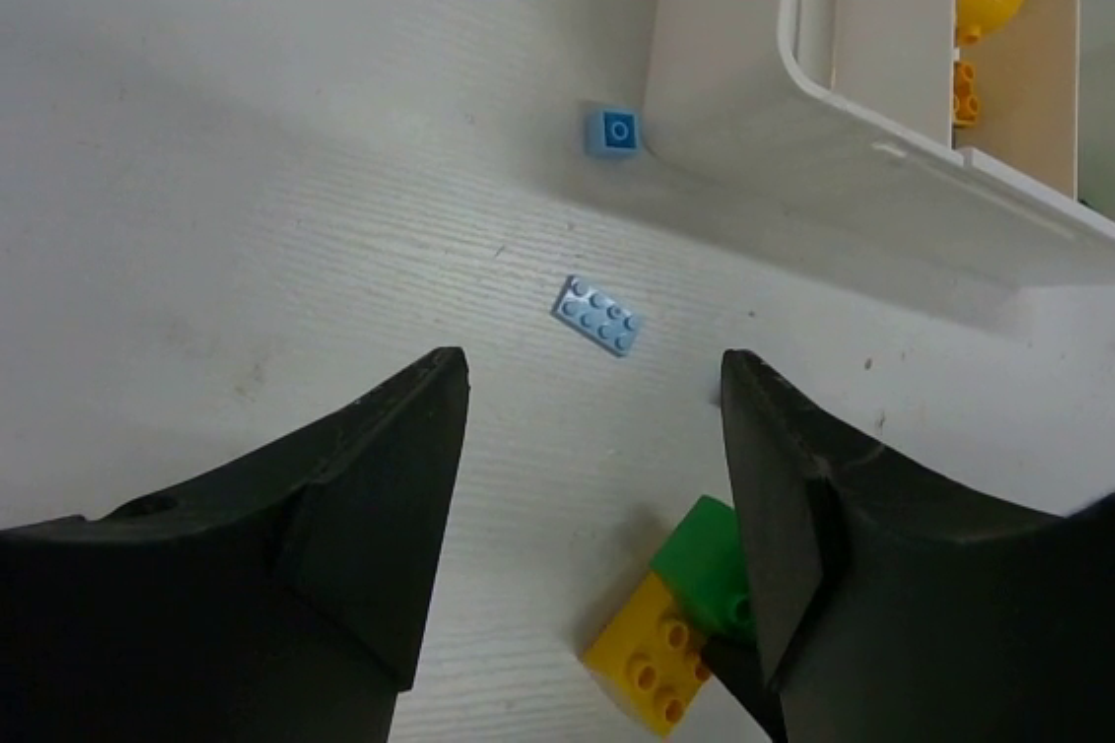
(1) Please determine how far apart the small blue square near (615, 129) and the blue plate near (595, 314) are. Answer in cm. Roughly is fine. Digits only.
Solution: 7
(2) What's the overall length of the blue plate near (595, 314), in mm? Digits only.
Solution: 33
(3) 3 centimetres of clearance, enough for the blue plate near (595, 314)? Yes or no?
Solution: yes
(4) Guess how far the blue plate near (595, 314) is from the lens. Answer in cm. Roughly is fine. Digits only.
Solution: 27
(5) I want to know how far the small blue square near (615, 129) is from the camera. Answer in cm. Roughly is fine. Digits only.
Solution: 28
